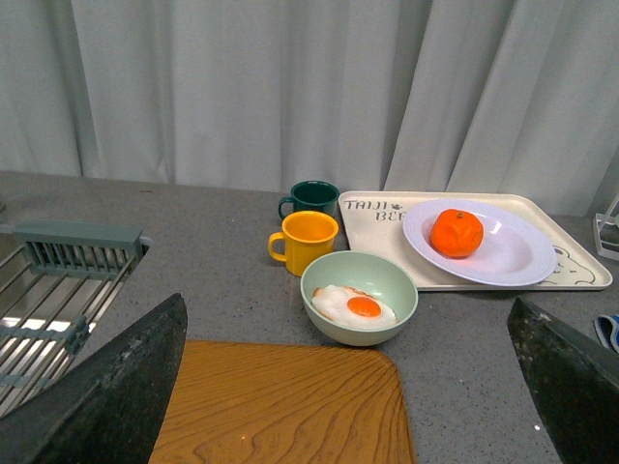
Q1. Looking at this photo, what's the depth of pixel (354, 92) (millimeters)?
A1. Approximately 649 millimeters.

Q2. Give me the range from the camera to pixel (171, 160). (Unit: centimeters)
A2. Its depth is about 75.6 centimeters.

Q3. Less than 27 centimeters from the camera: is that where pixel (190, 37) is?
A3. no

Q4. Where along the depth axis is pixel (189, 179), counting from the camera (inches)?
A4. It's 30.1 inches away.

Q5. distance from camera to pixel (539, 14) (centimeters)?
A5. The camera is 57.2 centimeters from pixel (539, 14).

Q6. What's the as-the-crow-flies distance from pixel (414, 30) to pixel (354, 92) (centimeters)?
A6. About 13.0 centimeters.

